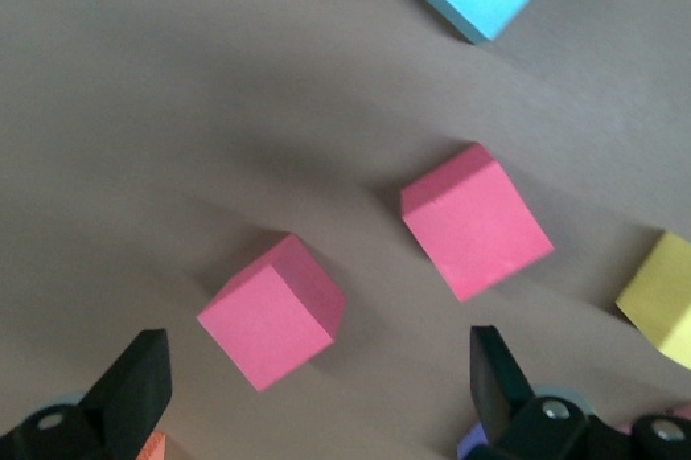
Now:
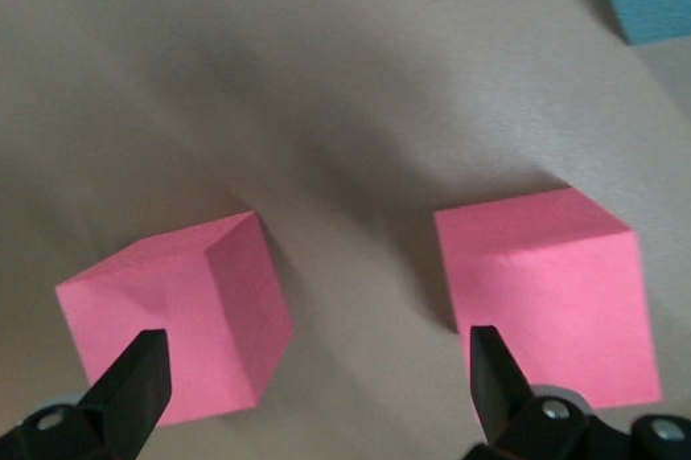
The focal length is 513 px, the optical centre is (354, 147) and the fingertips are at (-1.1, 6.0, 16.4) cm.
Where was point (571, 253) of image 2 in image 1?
[468, 185]
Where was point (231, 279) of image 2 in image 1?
[294, 277]
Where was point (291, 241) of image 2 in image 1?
[321, 243]
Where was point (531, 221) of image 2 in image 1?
[451, 175]
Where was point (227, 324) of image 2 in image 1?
[304, 306]
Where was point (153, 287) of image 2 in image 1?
[253, 297]
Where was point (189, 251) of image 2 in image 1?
[264, 270]
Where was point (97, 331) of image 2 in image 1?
[230, 333]
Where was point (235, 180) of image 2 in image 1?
[273, 218]
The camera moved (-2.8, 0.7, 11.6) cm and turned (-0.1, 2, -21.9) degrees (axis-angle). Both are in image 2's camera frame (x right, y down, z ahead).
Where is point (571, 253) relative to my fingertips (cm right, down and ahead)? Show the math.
Same point in image 1: (468, 185)
Lens distortion: small
Corrected for the turn = (468, 185) rotated by (0.1, -2, 21.9) degrees = (428, 220)
Disparity in x = 428 − 571 = -143 px
Pixels from centre = 428 − 354 = 74 px
Depth = (focal length × move right − pixels from centre × move ahead) ÷ disparity = (513 × (-2.8) − 74 × 11.6) ÷ (-143) = (-1436.4 − 858.4) ÷ (-143) = -2294.8 ÷ (-143) = 16.0 cm
Right of the camera = (x − centre x) × depth ÷ focal length = (571 − 354) × 16.0 ÷ 513 = 6.8 cm
Down from the camera = (y − centre y) × depth ÷ focal length = (253 − 147) × 16.0 ÷ 513 = 3.3 cm
From the fingertips = (right, down, depth) − fingertips = (6.8, 3.3, 16.0) − (-1.1, 6.0, 16.4) = (7.9, -2.7, -0.4) cm
Would closing now pinch that exact spot? no
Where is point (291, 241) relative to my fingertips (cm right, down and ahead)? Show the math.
Same point in image 1: (321, 243)
Lens distortion: small
Corrected for the turn = (321, 243) rotated by (0.1, -2, 21.9) degrees = (270, 220)
Disparity in x = 270 − 291 = -21 px
Pixels from centre = 270 − 354 = -84 px
Depth = (focal length × move right − pixels from centre × move ahead) ÷ disparity = (513 × (-2.8) − (-84) × 11.6) ÷ (-21) = (-1436.4 − (-974.4)) ÷ (-21) = -462 ÷ (-21) = 22.0 cm
Right of the camera = (x − centre x) × depth ÷ focal length = (291 − 354) × 22.0 ÷ 513 = -2.7 cm
Down from the camera = (y − centre y) × depth ÷ focal length = (241 − 147) × 22.0 ÷ 513 = 4.0 cm
From the fingertips = (right, down, depth) − fingertips = (-2.7, 4.0, 22.0) − (-1.1, 6.0, 16.4) = (-1.6, -2.0, 5.6) cm
Would closing now pinch that exact spot? no
